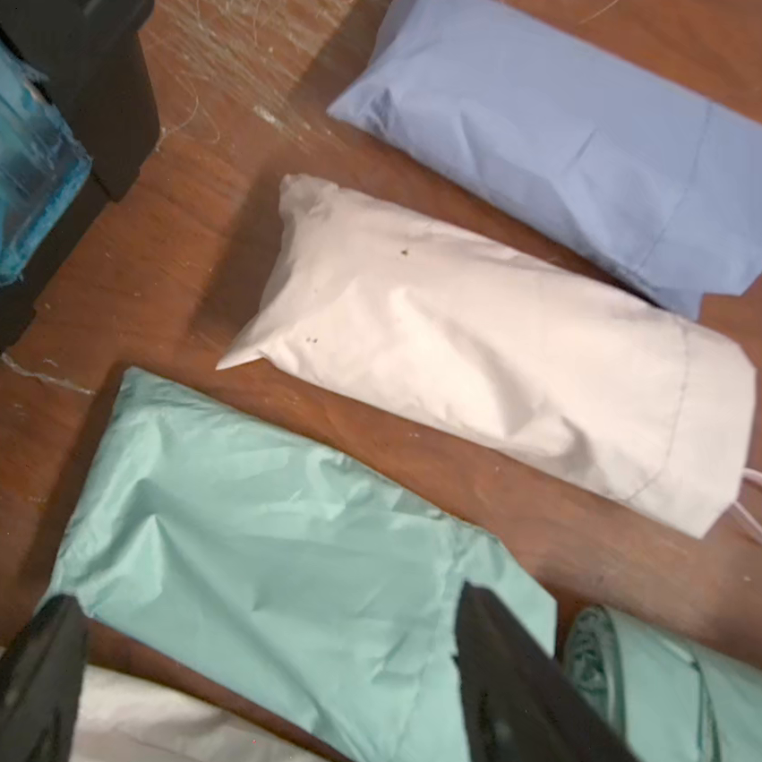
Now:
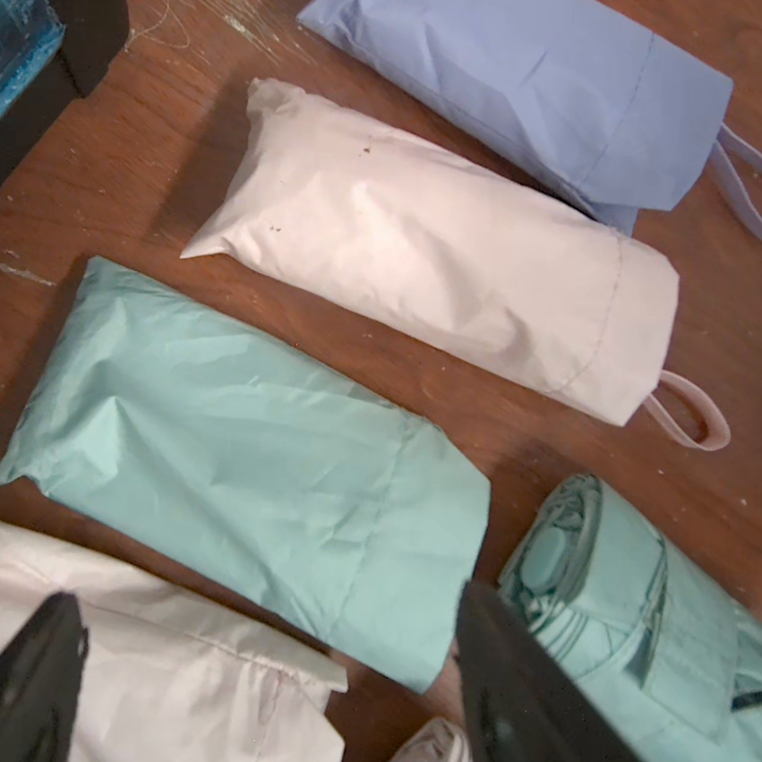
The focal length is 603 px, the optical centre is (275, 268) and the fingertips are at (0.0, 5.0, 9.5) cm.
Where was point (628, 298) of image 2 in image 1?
[698, 399]
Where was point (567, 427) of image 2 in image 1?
[640, 531]
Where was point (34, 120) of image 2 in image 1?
[67, 238]
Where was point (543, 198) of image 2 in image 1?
[598, 287]
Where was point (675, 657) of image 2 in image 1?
out of view
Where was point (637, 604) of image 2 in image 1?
[692, 738]
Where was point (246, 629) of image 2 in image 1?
out of view
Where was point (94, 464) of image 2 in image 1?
[137, 584]
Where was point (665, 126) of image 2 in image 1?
[730, 206]
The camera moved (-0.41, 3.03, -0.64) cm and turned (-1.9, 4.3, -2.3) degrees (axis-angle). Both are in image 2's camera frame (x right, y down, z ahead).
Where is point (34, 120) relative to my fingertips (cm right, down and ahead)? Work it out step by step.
Same point in image 1: (67, 238)
Lens distortion: small, but non-square pixels can throw off triangulation
Estimated depth ≈ 23.4 cm
Right of the camera ≈ -9.4 cm
Down from the camera ≈ -5.4 cm
Offset = (right, down, depth) − fingertips = (-9.4, -5.4, 23.4) − (0.0, 5.0, 9.5) = (-9.4, -10.4, 13.9) cm
If I closed now, would that point be between the fingertips? no
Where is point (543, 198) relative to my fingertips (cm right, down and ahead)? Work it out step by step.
Same point in image 1: (598, 287)
Lens distortion: small
Corrected for the turn = (598, 287) rotated by (1.9, -4.3, 2.3) degrees = (541, 278)
Disparity in y = 278 − 198 = 80 px
Pixels from centre = 278 − 268 = 10 px
Depth = (focal length × move down − pixels from centre × move ahead) / disparity = (603 × 3.03 − 10 × (-0.64)) / 80 = (1827.09 − (-6.4)) / 80 = 1833.49 / 80 = 22.9 cm
Right of the camera ≈ 10.3 cm
Down from the camera ≈ -2.5 cm
Offset = (right, down, depth) − fingertips = (10.3, -2.5, 22.9) − (0.0, 5.0, 9.5) = (10.3, -7.5, 13.4) cm
If I closed now, would that point be between the fingertips? no
